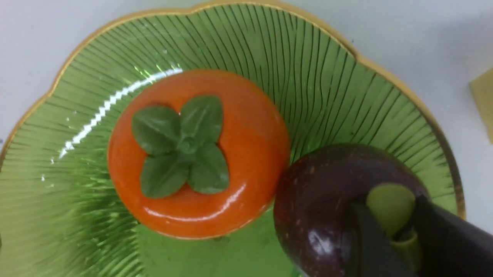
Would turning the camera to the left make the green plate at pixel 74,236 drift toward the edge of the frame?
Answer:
no
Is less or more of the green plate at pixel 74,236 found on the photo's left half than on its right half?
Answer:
more
